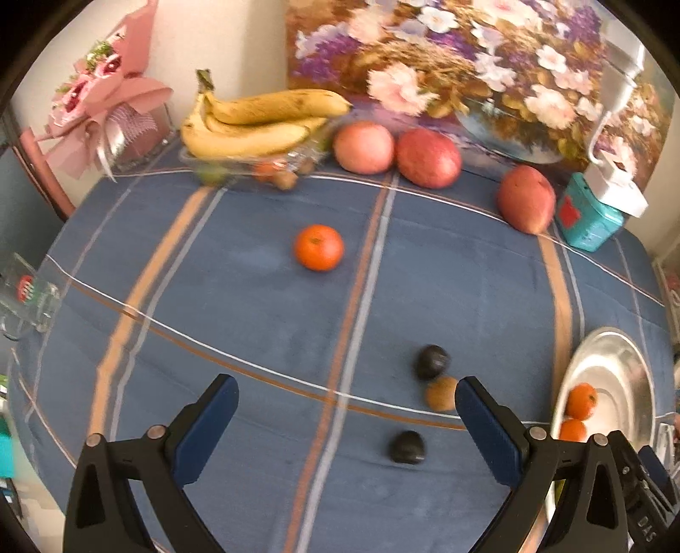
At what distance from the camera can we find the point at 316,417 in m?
0.171

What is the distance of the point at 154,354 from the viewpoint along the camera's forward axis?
0.185 metres

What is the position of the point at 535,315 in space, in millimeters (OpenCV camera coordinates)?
(181, 16, 198)

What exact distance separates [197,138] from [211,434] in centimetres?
30.5

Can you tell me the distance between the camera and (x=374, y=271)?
0.729 ft

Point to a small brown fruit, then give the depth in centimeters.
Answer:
(441,394), 16.0 centimeters

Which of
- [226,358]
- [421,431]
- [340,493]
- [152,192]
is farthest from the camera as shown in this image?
[152,192]

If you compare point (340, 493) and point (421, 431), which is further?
point (421, 431)

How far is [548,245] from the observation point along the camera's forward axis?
23.9 centimetres

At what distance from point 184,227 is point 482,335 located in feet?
1.061

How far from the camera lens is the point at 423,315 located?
20.4 centimetres

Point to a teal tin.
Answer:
[589, 221]

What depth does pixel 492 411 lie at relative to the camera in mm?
75

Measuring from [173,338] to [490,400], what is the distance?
0.234 meters

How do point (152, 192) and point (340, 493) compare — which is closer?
point (340, 493)

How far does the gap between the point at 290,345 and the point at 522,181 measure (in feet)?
0.933

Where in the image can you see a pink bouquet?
[106, 106]

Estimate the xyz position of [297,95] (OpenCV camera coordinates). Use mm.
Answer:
(-49, -214, 209)

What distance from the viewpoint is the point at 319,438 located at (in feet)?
0.537

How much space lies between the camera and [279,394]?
17.7 cm
